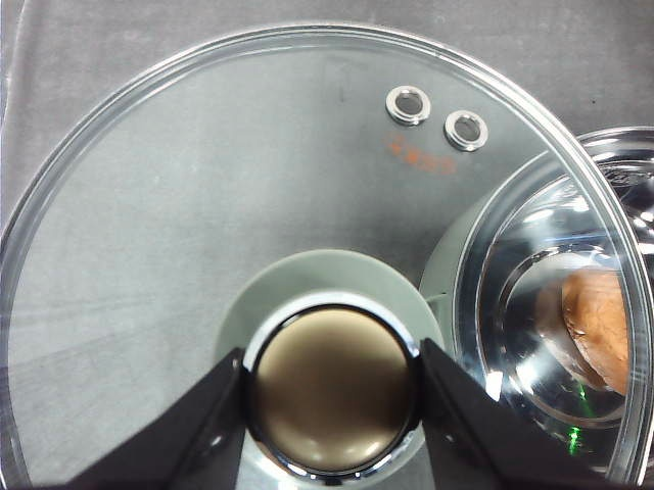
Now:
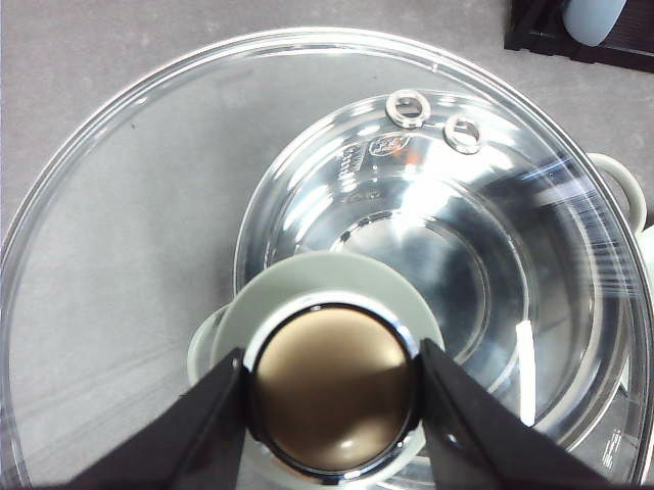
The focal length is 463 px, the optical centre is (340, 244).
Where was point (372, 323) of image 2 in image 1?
moved
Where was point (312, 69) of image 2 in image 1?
[528, 81]
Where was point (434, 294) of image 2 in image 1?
hidden
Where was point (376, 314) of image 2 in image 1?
moved
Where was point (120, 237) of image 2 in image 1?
[307, 199]
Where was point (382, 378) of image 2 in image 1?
moved
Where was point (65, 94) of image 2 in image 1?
[289, 54]
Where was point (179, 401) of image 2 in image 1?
on the gripper
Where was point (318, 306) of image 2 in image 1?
moved
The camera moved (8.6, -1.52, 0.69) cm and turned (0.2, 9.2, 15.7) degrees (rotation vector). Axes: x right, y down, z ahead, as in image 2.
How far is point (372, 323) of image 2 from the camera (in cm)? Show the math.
Match in image 1: it moved, so can't triangulate
Estimated depth: about 9.3 cm
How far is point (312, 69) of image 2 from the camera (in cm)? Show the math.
Match in image 1: (528, 81)
Lens distortion: small
Corrected for the turn = (528, 81) rotated by (-0.2, -9.2, -15.7) degrees = (399, 57)
Shift in x = 399 - 312 = 87 px
Pixels from centre = 399 - 340 = 59 px
Depth = (focal length * move right - pixels from centre * move ahead) / shift = (463 * 8.6 - 59 * 0.69) / 87 = (3981.8 - 40.71) / 87 = 3941.09 / 87 = 45.3 cm
